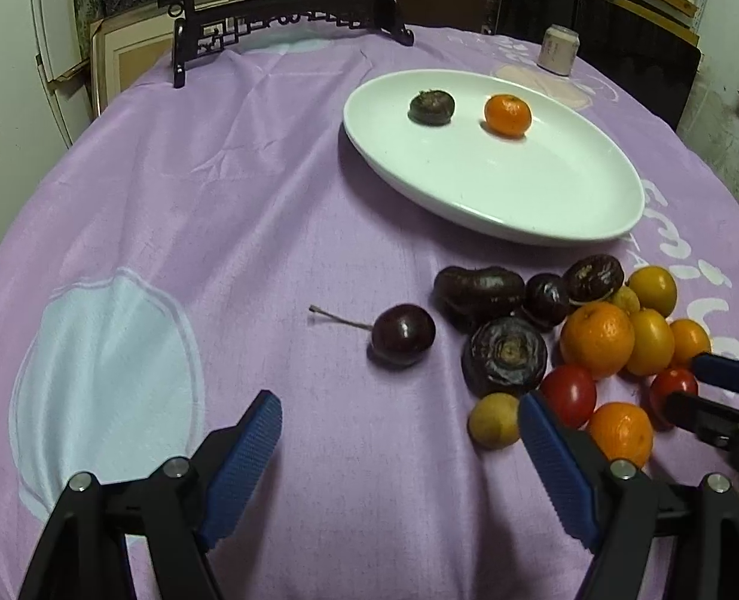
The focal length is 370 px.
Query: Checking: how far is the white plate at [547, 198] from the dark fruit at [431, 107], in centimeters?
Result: 12.8
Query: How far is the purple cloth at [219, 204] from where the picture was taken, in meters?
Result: 0.232
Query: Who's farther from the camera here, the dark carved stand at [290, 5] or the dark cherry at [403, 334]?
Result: dark carved stand
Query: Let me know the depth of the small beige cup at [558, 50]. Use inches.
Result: 18.3
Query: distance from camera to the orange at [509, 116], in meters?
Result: 0.281
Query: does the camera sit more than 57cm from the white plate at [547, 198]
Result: Nope
